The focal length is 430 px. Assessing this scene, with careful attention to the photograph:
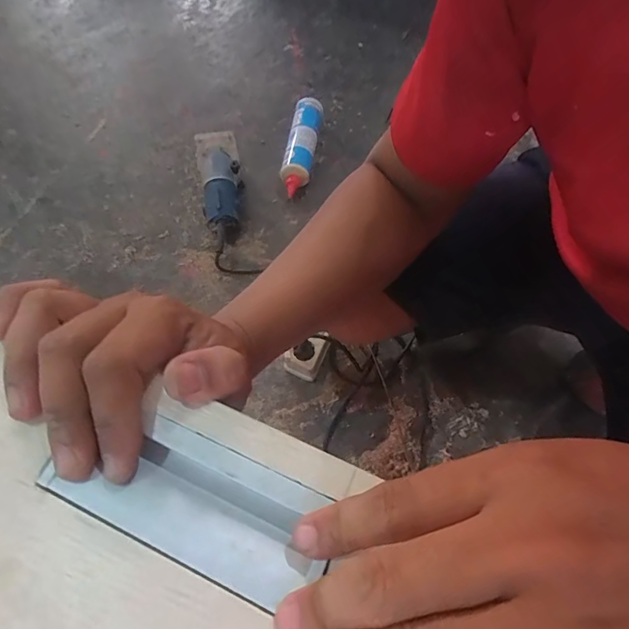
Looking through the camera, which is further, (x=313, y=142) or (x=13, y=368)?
(x=313, y=142)

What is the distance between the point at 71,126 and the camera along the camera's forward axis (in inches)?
42.31

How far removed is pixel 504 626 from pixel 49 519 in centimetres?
17.5

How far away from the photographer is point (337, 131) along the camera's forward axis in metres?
1.048

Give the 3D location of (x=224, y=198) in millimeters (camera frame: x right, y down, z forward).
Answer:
(-180, -233, 864)

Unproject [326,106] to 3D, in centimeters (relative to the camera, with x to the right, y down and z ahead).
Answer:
(3.0, -52.2, 108.0)

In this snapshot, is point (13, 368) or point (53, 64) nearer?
point (13, 368)

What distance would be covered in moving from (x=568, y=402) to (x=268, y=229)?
645mm

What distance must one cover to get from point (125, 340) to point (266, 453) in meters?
0.082

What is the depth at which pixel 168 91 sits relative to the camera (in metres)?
1.090

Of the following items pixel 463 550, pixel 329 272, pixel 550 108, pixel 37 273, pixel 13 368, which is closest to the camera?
pixel 463 550

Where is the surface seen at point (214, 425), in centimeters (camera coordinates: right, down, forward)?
(-4.6, 5.1, 19.8)

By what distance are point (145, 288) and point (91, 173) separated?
0.351m

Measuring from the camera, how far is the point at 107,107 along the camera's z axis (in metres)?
1.080

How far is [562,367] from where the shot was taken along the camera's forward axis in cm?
79.1

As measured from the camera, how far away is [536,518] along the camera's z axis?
11.9cm

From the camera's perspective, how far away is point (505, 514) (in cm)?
12.4

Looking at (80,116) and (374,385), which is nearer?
(374,385)

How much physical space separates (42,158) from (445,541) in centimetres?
119.9

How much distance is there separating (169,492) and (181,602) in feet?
0.139

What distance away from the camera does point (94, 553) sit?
0.176m

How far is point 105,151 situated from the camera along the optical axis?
101.6cm

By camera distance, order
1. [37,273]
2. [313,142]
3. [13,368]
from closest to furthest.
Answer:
[13,368] → [37,273] → [313,142]
